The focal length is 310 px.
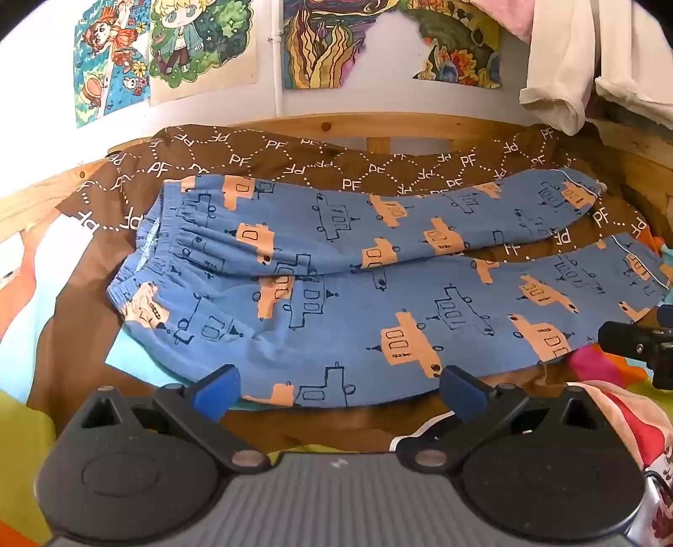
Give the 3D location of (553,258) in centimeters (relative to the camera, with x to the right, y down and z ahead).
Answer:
(29.0, -4.6, 35.1)

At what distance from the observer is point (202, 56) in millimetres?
485

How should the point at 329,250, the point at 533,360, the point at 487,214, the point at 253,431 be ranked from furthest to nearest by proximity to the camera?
the point at 487,214 → the point at 329,250 → the point at 533,360 → the point at 253,431

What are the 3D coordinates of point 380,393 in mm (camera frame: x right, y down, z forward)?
(29, 72, 213)

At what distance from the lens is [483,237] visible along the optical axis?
14.18 inches

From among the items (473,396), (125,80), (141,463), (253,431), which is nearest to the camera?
(141,463)

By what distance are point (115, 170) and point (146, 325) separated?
27.4cm

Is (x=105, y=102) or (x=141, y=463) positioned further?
(x=105, y=102)

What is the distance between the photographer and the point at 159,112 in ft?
1.753

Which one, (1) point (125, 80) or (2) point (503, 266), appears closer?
(2) point (503, 266)

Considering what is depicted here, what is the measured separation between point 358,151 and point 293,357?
0.463m

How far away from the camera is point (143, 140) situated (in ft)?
1.611

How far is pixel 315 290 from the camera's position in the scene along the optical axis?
1.049 feet

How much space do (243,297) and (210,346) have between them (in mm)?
78

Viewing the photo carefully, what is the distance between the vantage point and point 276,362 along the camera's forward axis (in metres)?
0.237

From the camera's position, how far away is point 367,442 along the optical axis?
0.179 m

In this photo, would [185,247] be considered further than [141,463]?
Yes

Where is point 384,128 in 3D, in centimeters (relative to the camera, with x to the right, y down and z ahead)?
(9.0, -33.4, 57.3)

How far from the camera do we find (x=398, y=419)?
8.04 inches

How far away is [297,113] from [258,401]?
1.989ft

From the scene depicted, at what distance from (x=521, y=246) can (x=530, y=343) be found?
19.6 centimetres

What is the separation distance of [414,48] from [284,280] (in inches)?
24.44

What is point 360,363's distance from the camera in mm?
244
